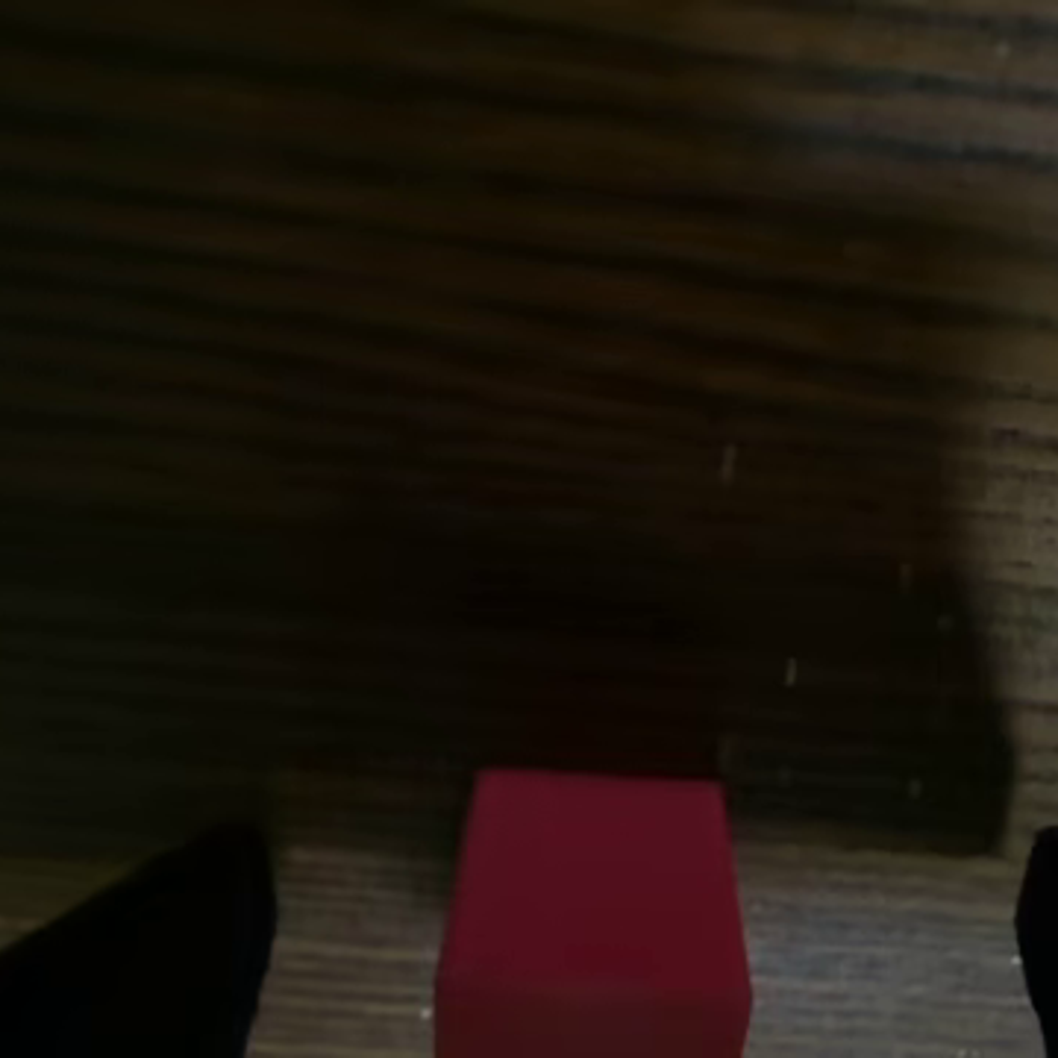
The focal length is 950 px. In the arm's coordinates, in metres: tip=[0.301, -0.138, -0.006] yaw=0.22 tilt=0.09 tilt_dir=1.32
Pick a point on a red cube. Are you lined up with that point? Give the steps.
Red cube: at (592, 912)
Where the gripper would land: (639, 881)
Offset right in the picture ≈ -0.004 m
Offset up in the picture ≈ 0.008 m (measured parallel to the ground, though from here the point appears below the landing spot)
Picture right, in the arm's axes = (cos(yaw), sin(yaw)) = (cos(0.22), sin(0.22)) = (0.976, 0.218)
Picture up, in the arm's axes = (-sin(yaw), cos(yaw)) = (-0.218, 0.976)
Move = offset right × picture right + offset up × picture up = -0.004 × (0.976, 0.218) + 0.008 × (-0.218, 0.976) = (-0.006, 0.007) m
New position = tip + move = (0.301, -0.138) + (-0.006, 0.007) = (0.295, -0.131) m
Distance to move = √((-0.006)² + 0.007²) = 0.009 m
Lined up (within 0.02 m)? 0.009 < 0.02, so yes
